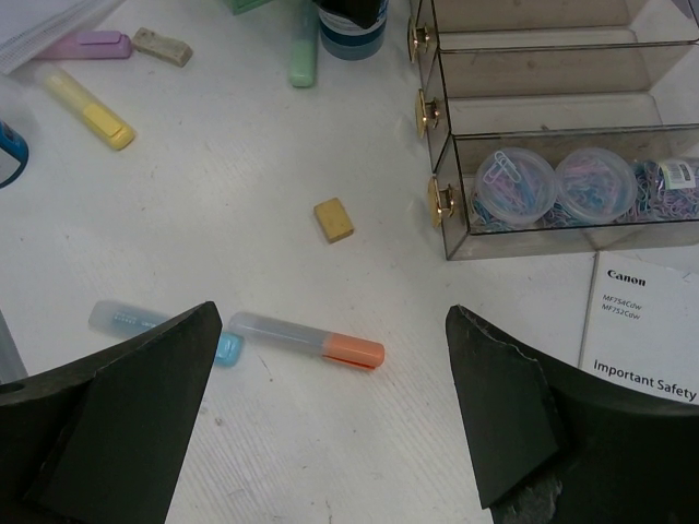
[request] If someone said the camera shows the tan eraser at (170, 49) on the gripper's left, would you disagree or agree?
[a] agree
[b] disagree
[reply] a
[request] Would rotating the camera to the left push the tan eraser further from the centre of view?
[a] yes
[b] no
[reply] b
